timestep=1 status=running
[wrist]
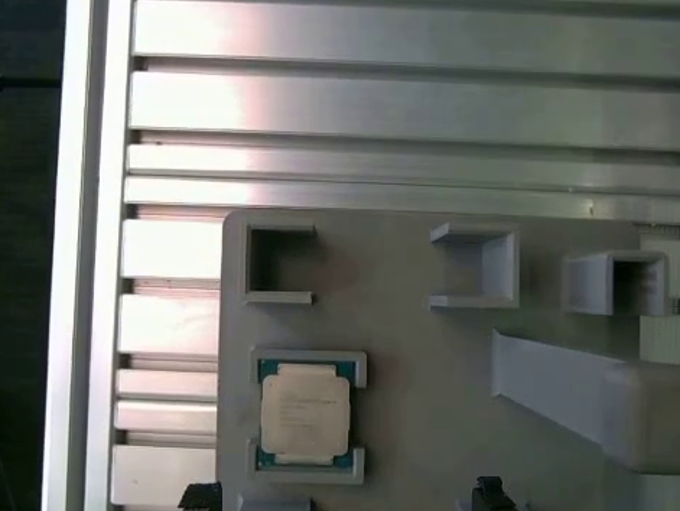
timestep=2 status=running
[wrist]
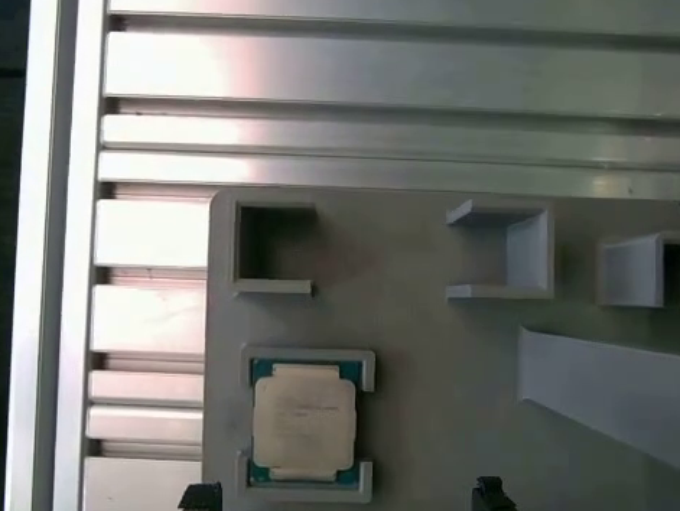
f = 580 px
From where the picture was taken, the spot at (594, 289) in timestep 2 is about 10.5 inches away.
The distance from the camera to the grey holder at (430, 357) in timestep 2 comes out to 10.3 inches.
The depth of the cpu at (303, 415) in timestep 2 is 9.5 inches.
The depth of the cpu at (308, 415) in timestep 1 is 10.9 inches.
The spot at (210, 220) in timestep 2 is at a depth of 10.4 inches.
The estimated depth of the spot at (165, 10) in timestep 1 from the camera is 12.2 inches.
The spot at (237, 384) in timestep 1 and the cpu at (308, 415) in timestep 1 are 1.6 inches apart.
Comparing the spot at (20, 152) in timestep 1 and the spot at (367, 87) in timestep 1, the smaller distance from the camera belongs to the spot at (367, 87) in timestep 1.
